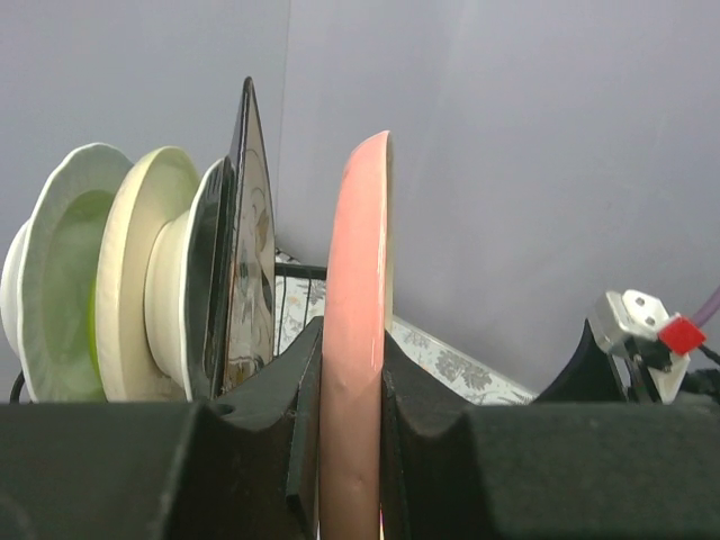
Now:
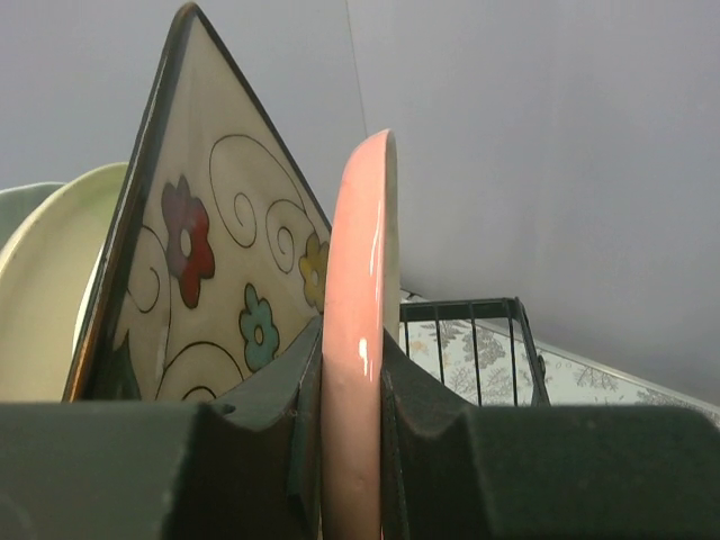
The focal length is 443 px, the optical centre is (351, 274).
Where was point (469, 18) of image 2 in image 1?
[381, 62]
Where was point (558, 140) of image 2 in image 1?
[423, 167]
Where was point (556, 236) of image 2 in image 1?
[409, 234]
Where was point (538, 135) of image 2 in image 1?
[411, 160]
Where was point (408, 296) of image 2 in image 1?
[288, 259]
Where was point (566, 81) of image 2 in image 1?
[436, 130]
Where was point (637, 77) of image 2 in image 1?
[477, 142]
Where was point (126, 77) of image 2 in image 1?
[107, 38]
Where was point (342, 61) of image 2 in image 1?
[275, 56]
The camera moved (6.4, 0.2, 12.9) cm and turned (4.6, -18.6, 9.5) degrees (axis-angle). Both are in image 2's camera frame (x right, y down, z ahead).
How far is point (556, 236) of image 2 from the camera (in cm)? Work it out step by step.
In image 1: (409, 234)
Lens distortion: small
With the camera's turn undone = (409, 234) rotated by (-4.6, 18.6, -9.5) degrees = (561, 245)
Shift in y = 245 − 236 = 9 px, too small to triangulate
Estimated depth ≈ 50.0 cm
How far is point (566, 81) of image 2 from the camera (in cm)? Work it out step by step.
In image 1: (436, 130)
Lens distortion: small
With the camera's turn undone = (436, 130) rotated by (-4.6, 18.6, -9.5) degrees = (570, 129)
Shift in y = 129 − 81 = 48 px
Pixels from centre = 129 − 274 = -145 px
Depth = (focal length × move down − pixels from centre × move ahead) / shift = (443 × 0.2 − (-145) × 12.9) / 48 = (88.6 − (-1870.5)) / 48 = 1959.1 / 48 = 40.8 cm
